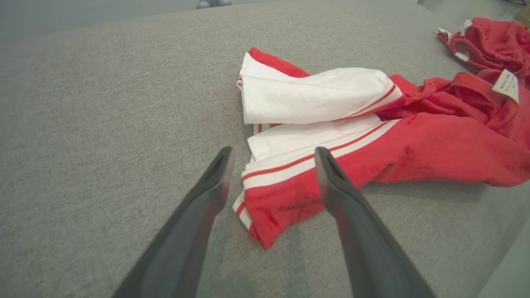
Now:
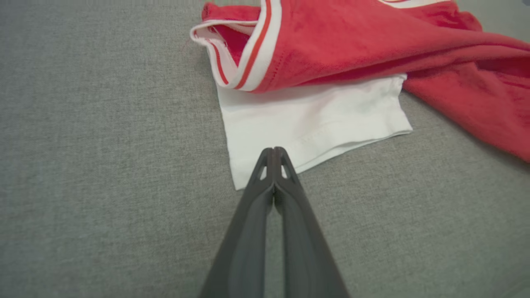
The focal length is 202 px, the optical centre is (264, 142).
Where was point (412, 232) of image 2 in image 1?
out of view
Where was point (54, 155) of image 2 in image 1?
out of view
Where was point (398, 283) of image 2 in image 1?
out of view
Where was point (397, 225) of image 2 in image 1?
out of view
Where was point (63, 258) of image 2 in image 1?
out of view
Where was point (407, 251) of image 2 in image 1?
out of view
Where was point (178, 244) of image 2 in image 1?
out of view
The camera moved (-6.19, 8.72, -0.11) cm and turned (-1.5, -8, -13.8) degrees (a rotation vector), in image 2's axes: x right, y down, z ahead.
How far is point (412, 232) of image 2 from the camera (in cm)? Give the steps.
Match in image 1: out of view, so can't triangulate
Depth by eye ≈ 12.6 cm
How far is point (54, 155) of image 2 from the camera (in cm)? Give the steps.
Match in image 1: out of view, so can't triangulate
Depth by eye ≈ 11.0 cm
